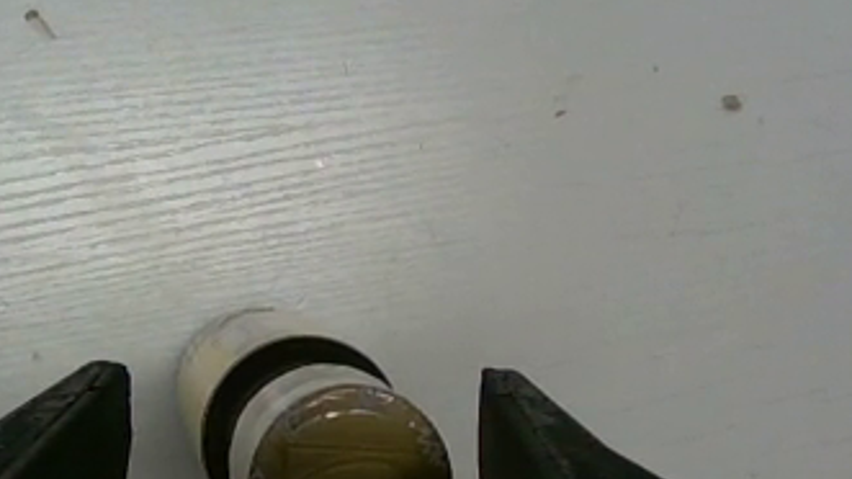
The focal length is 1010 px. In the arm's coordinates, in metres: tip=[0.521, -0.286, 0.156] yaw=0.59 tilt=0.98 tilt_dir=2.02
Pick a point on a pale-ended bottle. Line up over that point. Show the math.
Pale-ended bottle: at (323, 462)
Spot straight below the gripper: (299, 386)
Gap right in the picture ≈ 0.001 m
Gap up in the picture ≈ -0.010 m
Picture right, in the arm's axes = (cos(yaw), sin(yaw)) = (cos(0.59), sin(0.59)) = (0.831, 0.556)
Picture up, in the arm's axes = (-sin(yaw), cos(yaw)) = (-0.556, 0.831)
Move = gap right × picture right + gap up × picture up = 0.001 × (0.831, 0.556) + (-0.010) × (-0.556, 0.831) = (0.006, -0.008) m
Target = tip + move = (0.521, -0.286) + (0.006, -0.008) = (0.527, -0.294) m
Distance to move = √(0.006² + (-0.008)²) = 0.010 m
Lined up already (within 0.02 m)? 0.010 < 0.02, so yes
